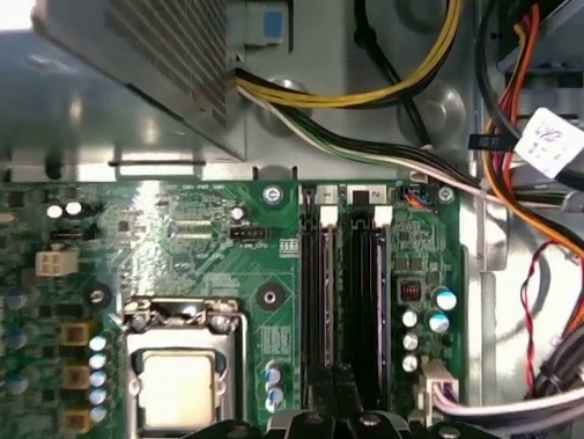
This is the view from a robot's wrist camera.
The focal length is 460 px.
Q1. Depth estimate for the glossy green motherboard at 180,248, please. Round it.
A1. 20 cm.

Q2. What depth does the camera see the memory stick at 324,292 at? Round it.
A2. 18 cm.

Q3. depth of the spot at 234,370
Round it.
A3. 19 cm.

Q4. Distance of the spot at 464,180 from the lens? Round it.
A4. 18 cm.

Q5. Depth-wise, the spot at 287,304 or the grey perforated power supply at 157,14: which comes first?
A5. The grey perforated power supply at 157,14.

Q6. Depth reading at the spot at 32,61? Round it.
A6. 7 cm.

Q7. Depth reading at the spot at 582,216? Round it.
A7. 19 cm.

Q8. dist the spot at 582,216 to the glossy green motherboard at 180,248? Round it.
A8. 17 cm.

